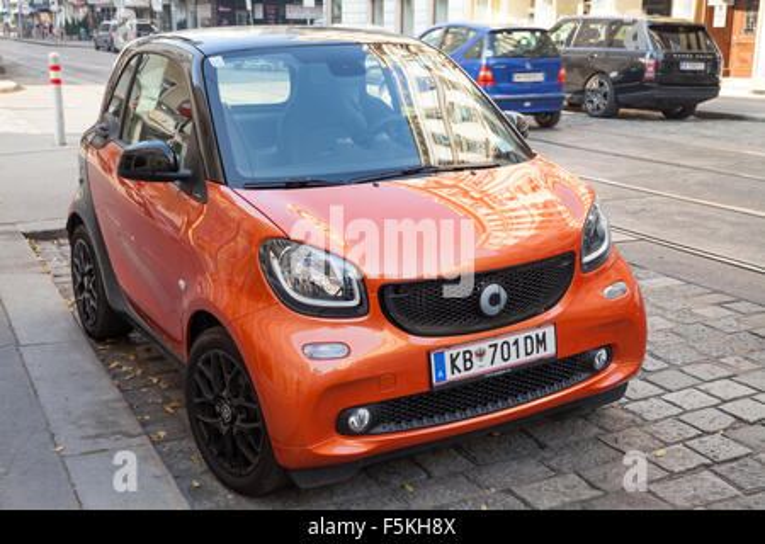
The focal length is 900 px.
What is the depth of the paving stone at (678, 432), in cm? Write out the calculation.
Endpoints: (648, 428), (700, 432)
Actual span ≈ 21.5 cm
Span in pixels = √((700 − 648)² + (432 − 428)²) = 52 px
Distance = focal length × actual span ÷ span in pixels = 900 × 21.5 ÷ 52 = 372.1 cm
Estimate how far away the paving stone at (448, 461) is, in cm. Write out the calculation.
Endpoints: (416, 458), (473, 466)
Actual span ≈ 22.0 cm
Span in pixels = √((473 − 416)² + (466 − 458)²) = 58 px
Distance = focal length × actual span ÷ span in pixels = 900 × 22.0 ÷ 58 = 341.4 cm
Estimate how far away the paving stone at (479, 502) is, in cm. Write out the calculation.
Endpoints: (441, 506), (528, 506)
Actual span ≈ 30.5 cm
Span in pixels = 528 − 441 = 87 px
Distance = focal length × actual span ÷ span in pixels = 900 × 30.5 ÷ 87 = 315.5 cm
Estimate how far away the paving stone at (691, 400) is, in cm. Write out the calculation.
Endpoints: (663, 396), (719, 401)
Actual span ≈ 25.1 cm
Span in pixels = √((719 − 663)² + (401 − 396)²) = 56 px
Distance = focal length × actual span ÷ span in pixels = 900 × 25.1 ÷ 56 = 403.4 cm
